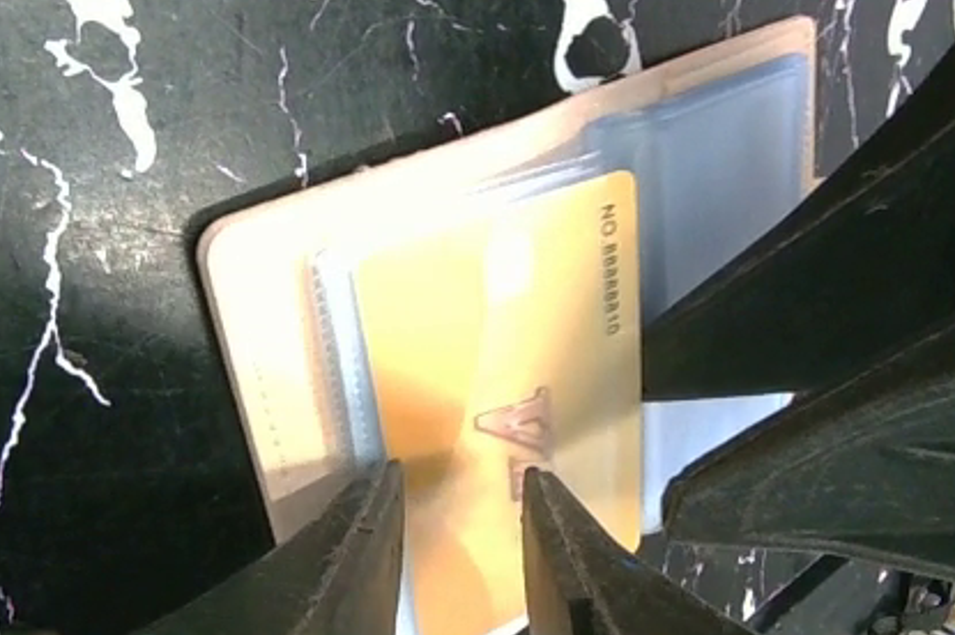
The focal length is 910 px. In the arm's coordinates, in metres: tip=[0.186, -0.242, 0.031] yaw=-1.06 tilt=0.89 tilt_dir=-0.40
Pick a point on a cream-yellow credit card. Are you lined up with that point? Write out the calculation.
Cream-yellow credit card: at (500, 323)
Where the gripper would land if lowered straight down: (424, 470)
Error right in the image ≈ 0.015 m
Error up in the image ≈ 0.023 m
Image right, in the arm's axes = (cos(yaw), sin(yaw)) = (cos(-1.06), sin(-1.06)) = (0.489, -0.872)
Image up, in the arm's axes = (-sin(yaw), cos(yaw)) = (0.872, 0.489)
Move = error right × image right + error up × image up = 0.015 × (0.489, -0.872) + 0.023 × (0.872, 0.489) = (0.027, -0.002) m
Goal = tip + move = (0.186, -0.242) + (0.027, -0.002) = (0.213, -0.244) m
Length of the move = √(0.027² + (-0.002)²) = 0.027 m
Lined up (within 0.02 m)? 0.027 ≥ 0.02, so no
